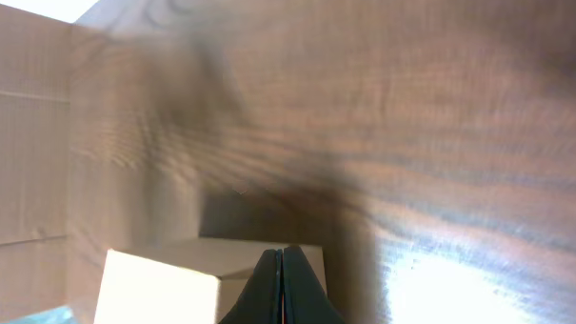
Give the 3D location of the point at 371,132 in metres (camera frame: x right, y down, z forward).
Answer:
(0.058, -0.020, 0.216)

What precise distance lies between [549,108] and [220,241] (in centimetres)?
28.5

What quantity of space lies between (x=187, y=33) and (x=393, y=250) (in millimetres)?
348

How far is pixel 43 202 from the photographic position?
2.665ft

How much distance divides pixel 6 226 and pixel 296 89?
2.989 ft

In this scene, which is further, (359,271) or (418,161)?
(359,271)

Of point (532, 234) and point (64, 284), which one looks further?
point (64, 284)

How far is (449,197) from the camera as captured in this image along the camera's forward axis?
0.18 m

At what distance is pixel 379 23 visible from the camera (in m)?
0.21

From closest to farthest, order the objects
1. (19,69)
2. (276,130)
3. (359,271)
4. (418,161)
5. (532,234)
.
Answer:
1. (532,234)
2. (418,161)
3. (359,271)
4. (276,130)
5. (19,69)

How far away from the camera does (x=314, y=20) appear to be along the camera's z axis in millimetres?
247

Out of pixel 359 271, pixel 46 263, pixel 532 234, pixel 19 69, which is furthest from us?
pixel 46 263

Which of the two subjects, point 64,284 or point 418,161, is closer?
point 418,161

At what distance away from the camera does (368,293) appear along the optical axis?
22.0 cm

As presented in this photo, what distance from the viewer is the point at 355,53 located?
223 mm

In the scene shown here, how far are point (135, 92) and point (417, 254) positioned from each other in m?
0.49

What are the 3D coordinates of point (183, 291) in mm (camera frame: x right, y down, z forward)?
(-67, 83, 198)

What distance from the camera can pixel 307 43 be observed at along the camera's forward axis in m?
0.25

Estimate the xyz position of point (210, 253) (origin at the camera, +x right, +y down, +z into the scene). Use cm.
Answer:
(-6.5, 7.6, 25.8)

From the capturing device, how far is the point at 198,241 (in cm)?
33.5

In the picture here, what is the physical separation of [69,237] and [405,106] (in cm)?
96.4

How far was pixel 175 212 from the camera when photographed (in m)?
0.41

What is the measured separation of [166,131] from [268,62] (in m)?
0.22
